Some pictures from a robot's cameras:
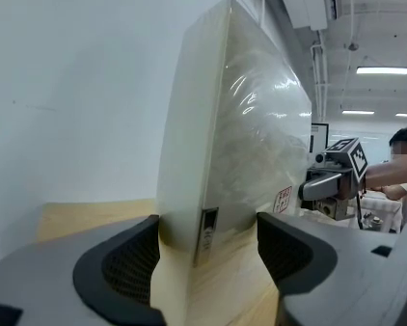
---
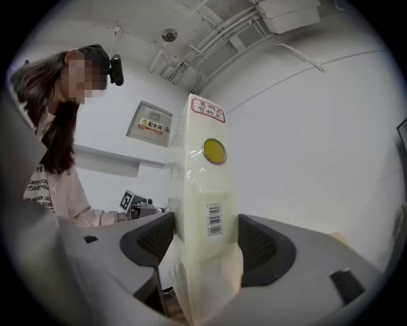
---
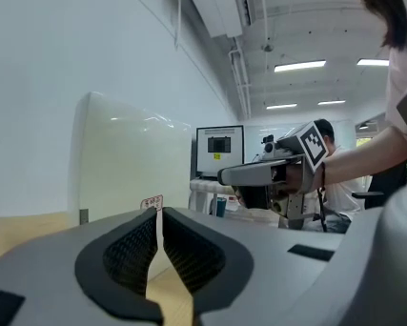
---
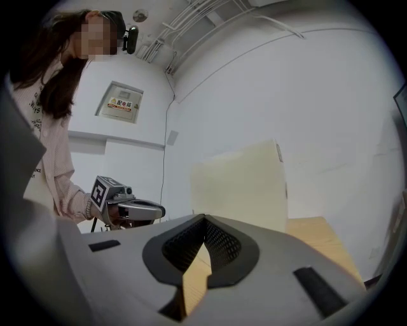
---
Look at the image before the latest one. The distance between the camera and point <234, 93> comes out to 385.6 cm.
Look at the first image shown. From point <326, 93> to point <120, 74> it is 405.4 cm.
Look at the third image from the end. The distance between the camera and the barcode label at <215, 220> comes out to 8.8 cm.
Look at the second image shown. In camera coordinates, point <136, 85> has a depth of 86.6 cm.
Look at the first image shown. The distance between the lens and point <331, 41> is 157.4 cm.
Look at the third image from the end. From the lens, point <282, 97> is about 63.3 cm away.
